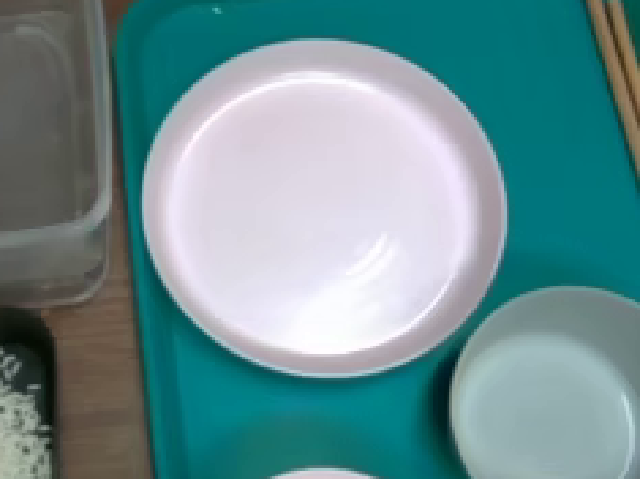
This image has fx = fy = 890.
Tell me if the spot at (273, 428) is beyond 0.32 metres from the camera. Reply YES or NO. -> YES
